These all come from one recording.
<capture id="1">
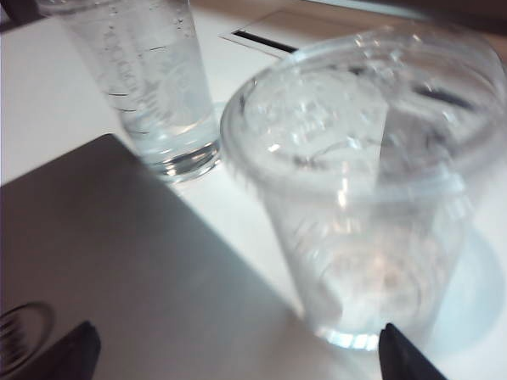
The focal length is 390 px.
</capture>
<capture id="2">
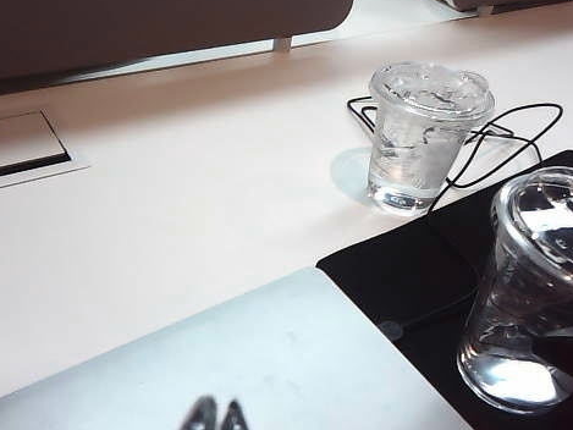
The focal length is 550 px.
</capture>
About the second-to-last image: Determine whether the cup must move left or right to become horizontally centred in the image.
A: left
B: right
B
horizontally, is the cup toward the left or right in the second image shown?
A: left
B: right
B
